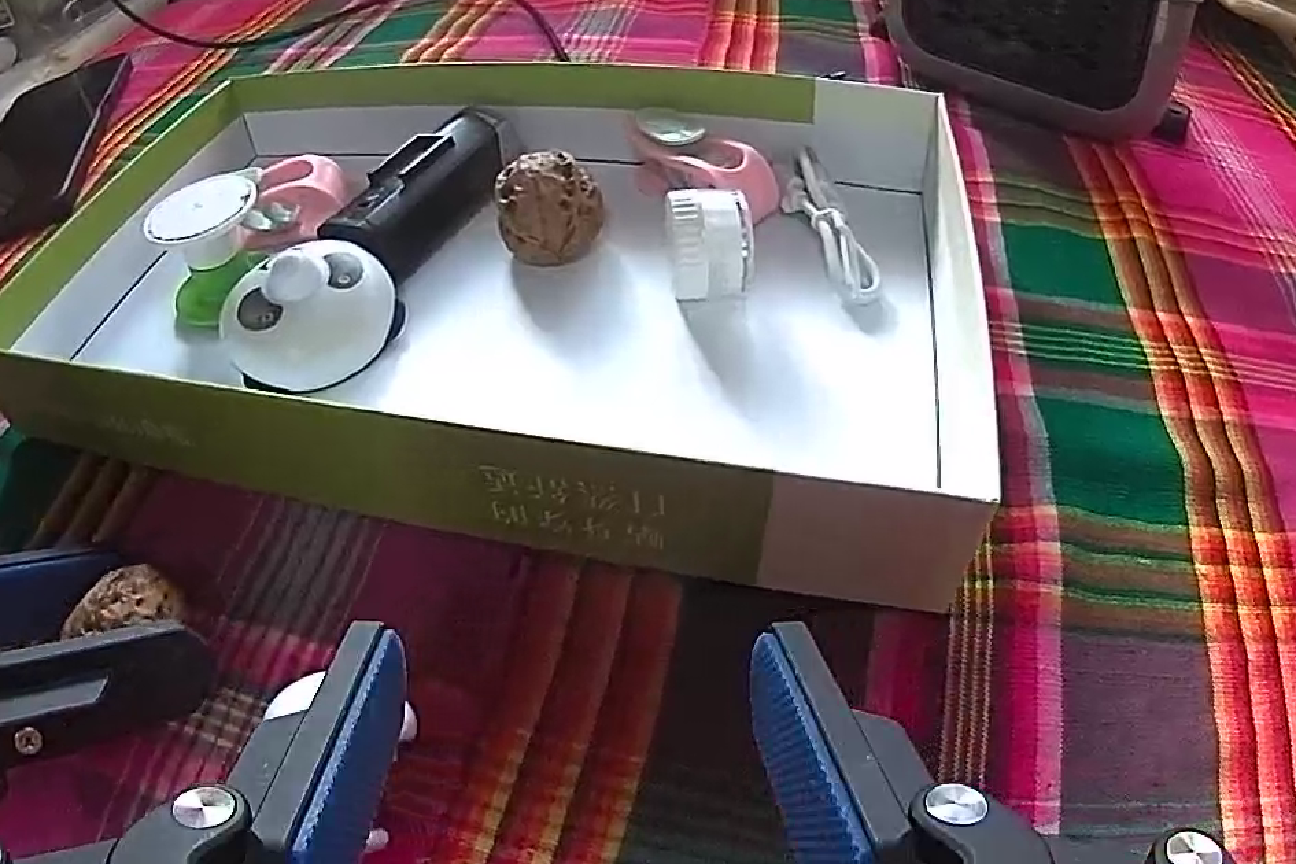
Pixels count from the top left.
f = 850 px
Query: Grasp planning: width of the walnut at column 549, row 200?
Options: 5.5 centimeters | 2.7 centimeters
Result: 2.7 centimeters
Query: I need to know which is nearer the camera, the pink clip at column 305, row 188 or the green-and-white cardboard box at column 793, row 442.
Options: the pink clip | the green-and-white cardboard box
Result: the green-and-white cardboard box
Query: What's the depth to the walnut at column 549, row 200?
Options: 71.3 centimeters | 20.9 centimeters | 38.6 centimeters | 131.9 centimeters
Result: 20.9 centimeters
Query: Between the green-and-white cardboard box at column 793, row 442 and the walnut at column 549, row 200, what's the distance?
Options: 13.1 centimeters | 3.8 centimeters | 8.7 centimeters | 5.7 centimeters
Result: 8.7 centimeters
